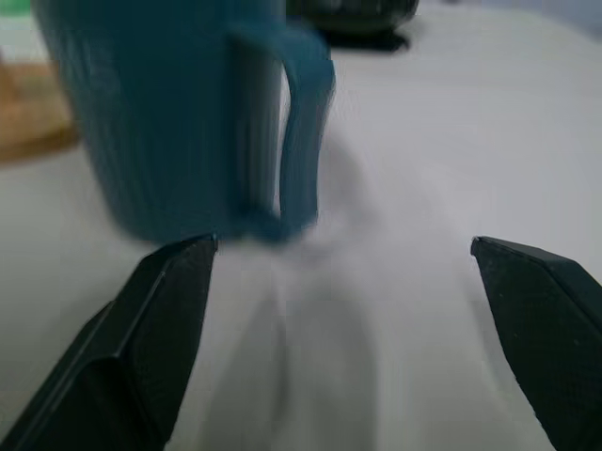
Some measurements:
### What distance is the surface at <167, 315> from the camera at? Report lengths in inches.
2.7

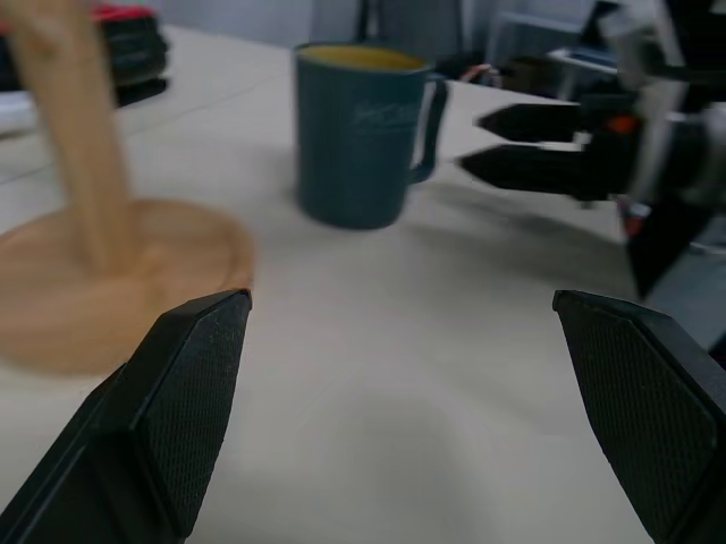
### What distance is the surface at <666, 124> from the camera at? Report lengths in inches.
8.9

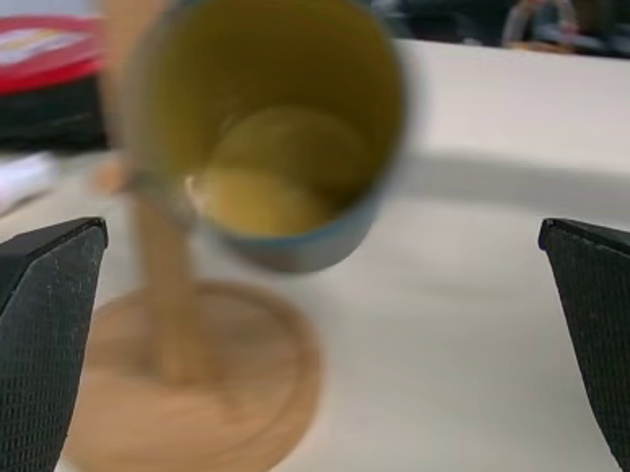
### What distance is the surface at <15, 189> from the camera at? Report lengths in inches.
16.3

